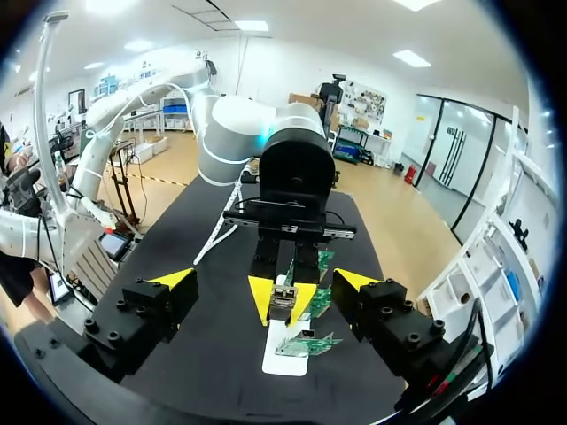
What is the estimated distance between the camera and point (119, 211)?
1454 millimetres

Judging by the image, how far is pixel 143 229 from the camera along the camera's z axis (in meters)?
1.389

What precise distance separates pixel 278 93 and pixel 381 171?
2885mm

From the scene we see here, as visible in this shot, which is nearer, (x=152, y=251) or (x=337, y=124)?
(x=152, y=251)

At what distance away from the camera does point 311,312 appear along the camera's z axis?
0.918 ft

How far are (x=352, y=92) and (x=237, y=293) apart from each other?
4.464 metres

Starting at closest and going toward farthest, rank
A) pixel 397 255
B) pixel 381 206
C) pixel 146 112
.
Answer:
1. pixel 397 255
2. pixel 381 206
3. pixel 146 112

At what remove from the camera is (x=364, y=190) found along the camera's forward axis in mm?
2661

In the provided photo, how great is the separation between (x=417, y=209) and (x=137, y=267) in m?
3.542

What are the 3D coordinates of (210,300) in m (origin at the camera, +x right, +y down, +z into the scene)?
(-0.125, 0.192, 0.334)

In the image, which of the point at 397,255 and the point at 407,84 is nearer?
the point at 397,255

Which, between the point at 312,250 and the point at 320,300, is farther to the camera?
the point at 320,300

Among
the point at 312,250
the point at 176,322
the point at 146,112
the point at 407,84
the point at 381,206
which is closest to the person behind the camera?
the point at 176,322

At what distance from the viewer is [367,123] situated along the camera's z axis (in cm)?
359.8

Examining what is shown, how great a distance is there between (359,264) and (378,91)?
4501 millimetres

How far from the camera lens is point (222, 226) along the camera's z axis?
0.522 metres

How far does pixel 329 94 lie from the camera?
2034mm

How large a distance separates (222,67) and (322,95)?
106.84 inches

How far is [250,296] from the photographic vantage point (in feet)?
1.180

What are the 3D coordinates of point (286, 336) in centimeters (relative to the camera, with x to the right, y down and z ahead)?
(2.8, 24.6, 29.0)

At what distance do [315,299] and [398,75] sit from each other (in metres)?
5.045

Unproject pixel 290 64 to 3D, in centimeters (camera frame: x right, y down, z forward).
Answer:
(39.9, -307.1, 316.3)

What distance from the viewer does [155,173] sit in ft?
7.278
